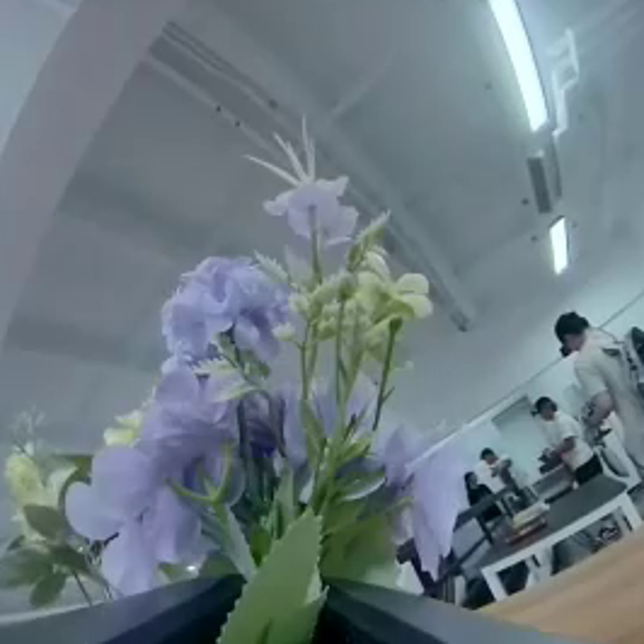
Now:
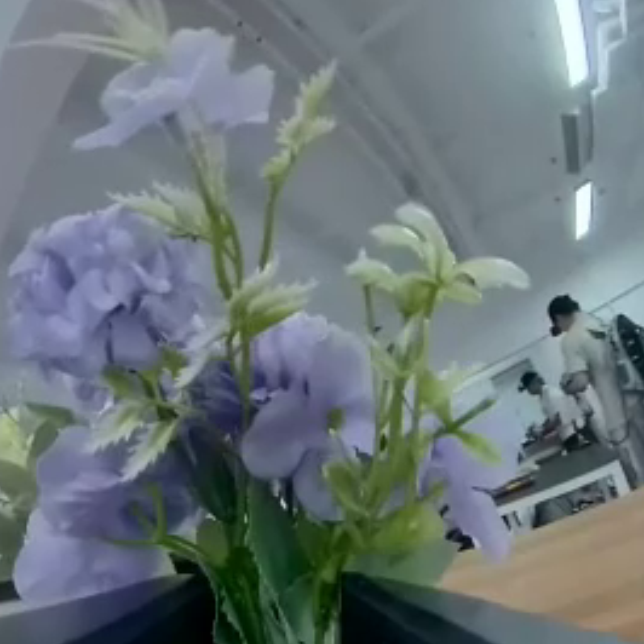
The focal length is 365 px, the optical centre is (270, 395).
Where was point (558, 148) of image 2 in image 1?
[527, 191]
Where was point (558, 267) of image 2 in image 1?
[542, 303]
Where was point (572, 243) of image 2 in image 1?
[553, 278]
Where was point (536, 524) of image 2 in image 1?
[555, 568]
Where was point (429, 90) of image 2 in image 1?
[401, 154]
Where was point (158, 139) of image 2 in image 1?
[154, 226]
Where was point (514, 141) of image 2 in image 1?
[486, 190]
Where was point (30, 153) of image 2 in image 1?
[32, 249]
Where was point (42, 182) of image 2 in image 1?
[42, 267]
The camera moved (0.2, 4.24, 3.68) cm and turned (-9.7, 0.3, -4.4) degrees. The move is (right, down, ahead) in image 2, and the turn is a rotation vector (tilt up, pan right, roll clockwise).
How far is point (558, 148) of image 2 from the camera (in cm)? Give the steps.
Same point in image 1: (527, 191)
Lens distortion: too large to triangulate
Estimated depth ≈ 291.4 cm
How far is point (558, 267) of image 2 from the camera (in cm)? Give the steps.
Same point in image 1: (542, 303)
Lens distortion: too large to triangulate
Estimated depth ≈ 446.0 cm
